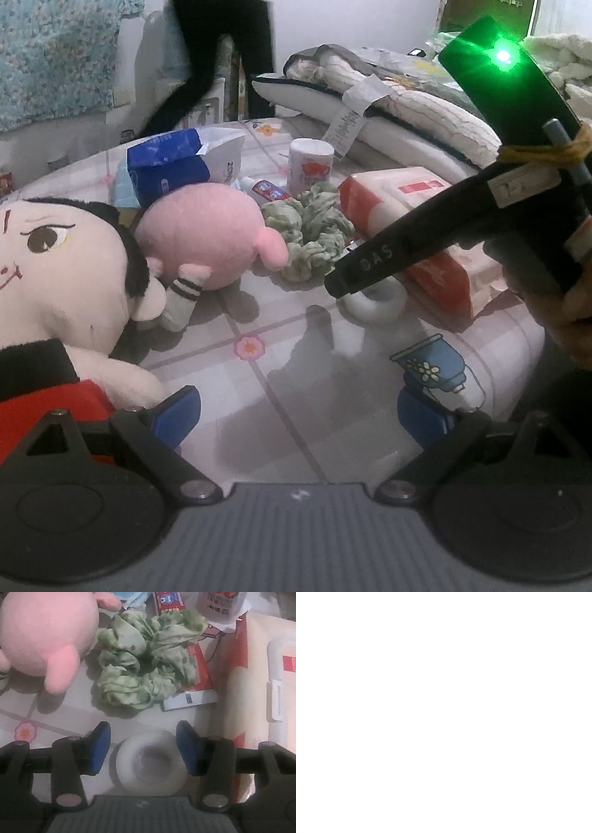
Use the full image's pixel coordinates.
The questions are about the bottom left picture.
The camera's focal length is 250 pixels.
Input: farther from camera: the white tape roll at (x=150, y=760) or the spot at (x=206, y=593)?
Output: spot at (x=206, y=593)
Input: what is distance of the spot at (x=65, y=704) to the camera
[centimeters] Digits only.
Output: 20.2
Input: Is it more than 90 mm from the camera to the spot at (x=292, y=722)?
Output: Yes.
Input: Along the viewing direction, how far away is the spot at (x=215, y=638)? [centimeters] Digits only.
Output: 23.0
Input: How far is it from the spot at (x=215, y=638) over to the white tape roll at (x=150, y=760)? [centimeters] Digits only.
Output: 13.6
